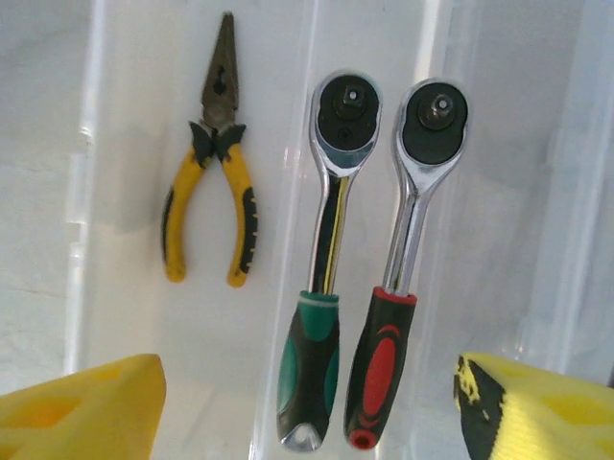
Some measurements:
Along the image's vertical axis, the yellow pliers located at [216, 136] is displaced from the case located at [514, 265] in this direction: up.
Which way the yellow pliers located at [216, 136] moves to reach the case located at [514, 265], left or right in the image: right.
